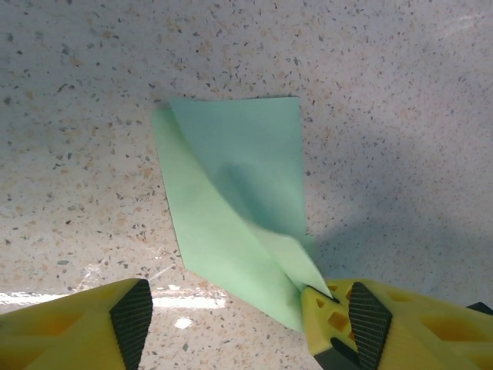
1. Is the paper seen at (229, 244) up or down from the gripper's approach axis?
Move the gripper down.
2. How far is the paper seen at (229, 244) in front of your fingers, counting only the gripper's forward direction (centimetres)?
8.3 centimetres ahead.
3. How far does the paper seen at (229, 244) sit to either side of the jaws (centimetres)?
For the paper seen at (229, 244): 1.3 centimetres left.
